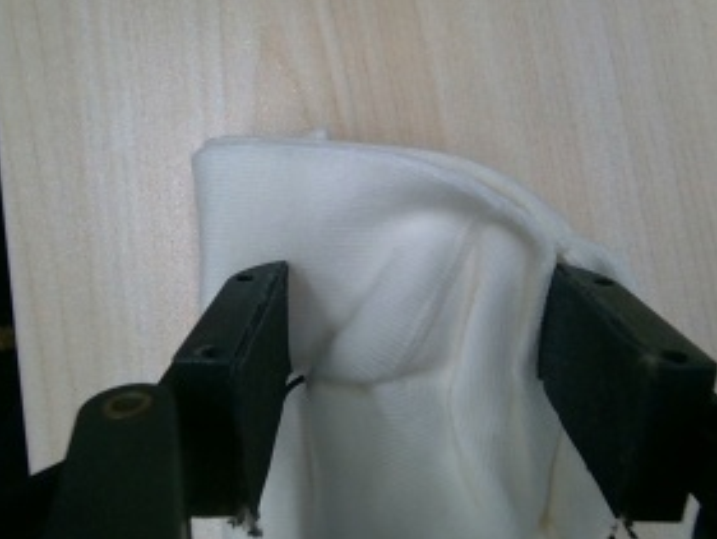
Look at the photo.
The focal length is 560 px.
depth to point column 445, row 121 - 5.0 inches
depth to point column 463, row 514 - 3.8 inches
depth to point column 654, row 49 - 5.0 inches
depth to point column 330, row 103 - 5.1 inches
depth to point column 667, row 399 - 2.6 inches
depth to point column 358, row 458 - 3.9 inches
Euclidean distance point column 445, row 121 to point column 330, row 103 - 1.1 inches
